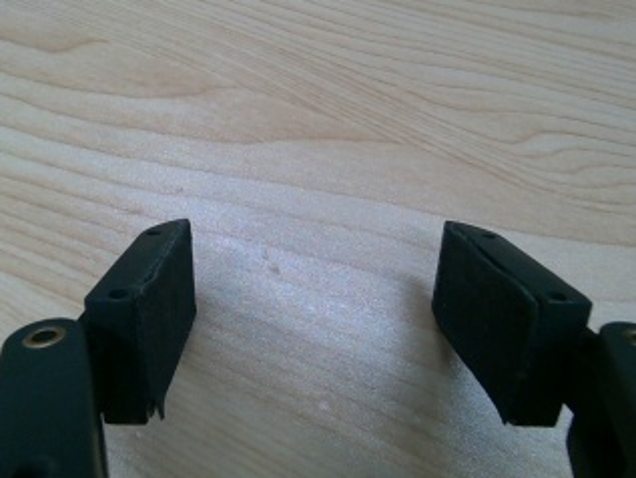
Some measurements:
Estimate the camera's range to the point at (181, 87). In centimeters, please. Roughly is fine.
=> 14
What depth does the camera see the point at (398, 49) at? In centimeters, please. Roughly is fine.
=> 16
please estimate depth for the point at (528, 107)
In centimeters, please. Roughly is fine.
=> 15
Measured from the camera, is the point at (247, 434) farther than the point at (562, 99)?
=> Nope
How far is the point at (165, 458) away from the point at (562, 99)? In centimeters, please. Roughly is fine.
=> 16
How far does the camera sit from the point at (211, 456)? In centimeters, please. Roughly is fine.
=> 9
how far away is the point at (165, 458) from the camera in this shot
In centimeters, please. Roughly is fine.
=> 9
